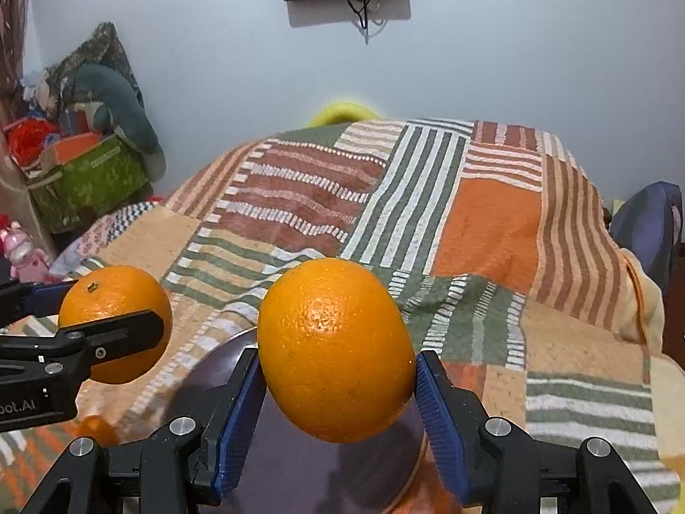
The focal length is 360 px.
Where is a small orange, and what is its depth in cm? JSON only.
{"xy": [335, 352], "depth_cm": 9.7}
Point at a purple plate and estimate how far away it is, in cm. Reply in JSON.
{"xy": [307, 494], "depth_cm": 19.2}
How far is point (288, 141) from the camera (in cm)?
52.2
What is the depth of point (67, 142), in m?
1.036
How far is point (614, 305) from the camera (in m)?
0.307
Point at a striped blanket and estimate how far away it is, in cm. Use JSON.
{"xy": [479, 225], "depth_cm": 37.8}
